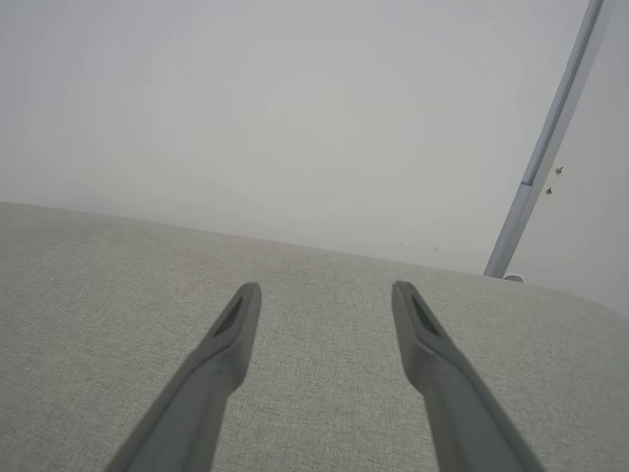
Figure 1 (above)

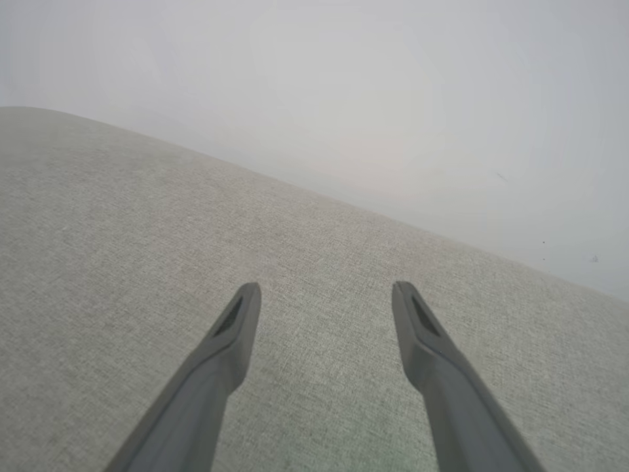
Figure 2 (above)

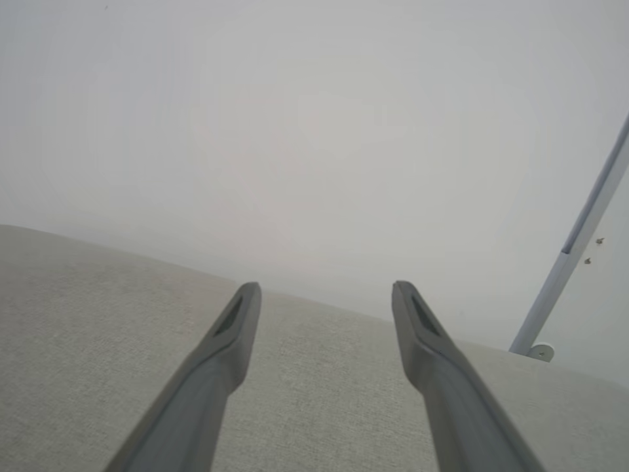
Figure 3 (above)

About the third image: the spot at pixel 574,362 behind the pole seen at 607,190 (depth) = 128 mm
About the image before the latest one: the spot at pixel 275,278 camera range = 213 mm
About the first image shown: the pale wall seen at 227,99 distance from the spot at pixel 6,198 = 554 mm
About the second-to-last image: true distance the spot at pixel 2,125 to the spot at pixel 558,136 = 664 mm
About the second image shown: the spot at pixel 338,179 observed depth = 487 mm
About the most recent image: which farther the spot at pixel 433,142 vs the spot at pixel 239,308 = the spot at pixel 433,142
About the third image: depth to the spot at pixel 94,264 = 442 mm
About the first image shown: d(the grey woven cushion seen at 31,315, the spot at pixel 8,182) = 566 mm
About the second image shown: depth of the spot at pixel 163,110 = 539 mm
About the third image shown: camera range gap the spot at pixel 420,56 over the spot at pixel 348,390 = 133 mm
